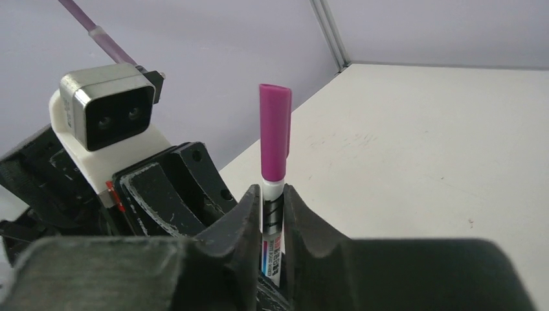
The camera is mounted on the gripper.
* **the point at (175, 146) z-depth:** 18.8cm
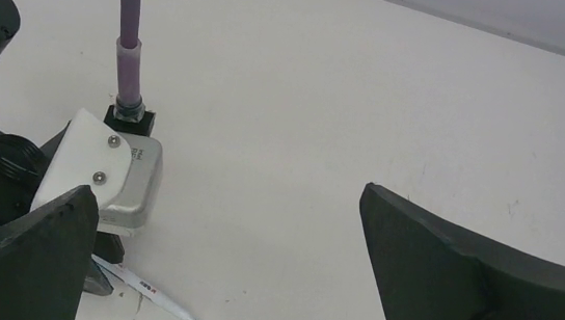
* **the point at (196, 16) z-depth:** 53.6cm
